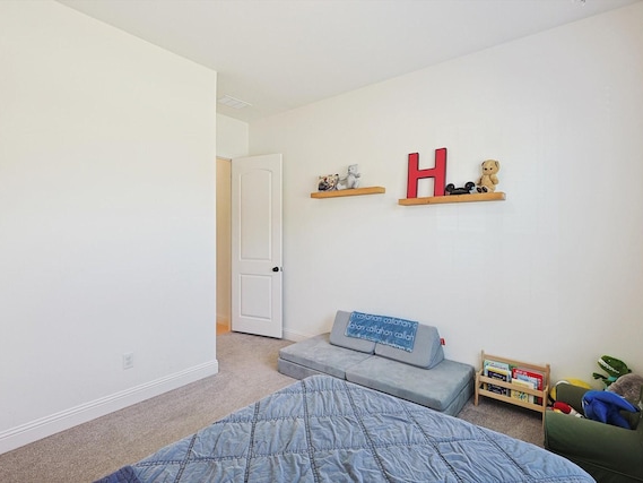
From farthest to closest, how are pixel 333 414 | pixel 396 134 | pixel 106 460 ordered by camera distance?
pixel 396 134 → pixel 106 460 → pixel 333 414

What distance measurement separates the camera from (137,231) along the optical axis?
2.69 meters

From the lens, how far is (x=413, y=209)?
326cm

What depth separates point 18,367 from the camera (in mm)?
2111

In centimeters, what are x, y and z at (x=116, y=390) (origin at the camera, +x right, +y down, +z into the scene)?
(-153, 111, 258)

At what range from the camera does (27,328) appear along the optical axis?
214 centimetres

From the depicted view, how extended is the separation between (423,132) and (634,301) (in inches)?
77.6

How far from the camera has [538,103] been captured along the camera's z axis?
8.59 feet

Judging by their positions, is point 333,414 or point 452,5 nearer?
point 333,414

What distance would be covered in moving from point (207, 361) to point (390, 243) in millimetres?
2045

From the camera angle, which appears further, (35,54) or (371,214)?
(371,214)

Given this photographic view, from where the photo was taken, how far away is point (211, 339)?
3.26m

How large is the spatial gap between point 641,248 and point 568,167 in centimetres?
67

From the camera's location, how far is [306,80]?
341cm

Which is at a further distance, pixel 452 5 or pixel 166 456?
pixel 452 5

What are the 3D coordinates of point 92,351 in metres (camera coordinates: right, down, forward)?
(-1.62, 0.77, 2.44)

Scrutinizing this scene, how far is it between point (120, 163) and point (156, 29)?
1.01 meters

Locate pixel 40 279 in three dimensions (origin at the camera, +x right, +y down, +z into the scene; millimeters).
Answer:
(-1792, 244, 2190)

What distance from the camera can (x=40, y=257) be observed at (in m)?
2.19

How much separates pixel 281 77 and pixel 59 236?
7.52 feet

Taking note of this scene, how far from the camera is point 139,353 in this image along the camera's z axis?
107 inches

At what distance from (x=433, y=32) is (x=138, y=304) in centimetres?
304

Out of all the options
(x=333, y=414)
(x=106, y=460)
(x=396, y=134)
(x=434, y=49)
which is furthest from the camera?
(x=396, y=134)
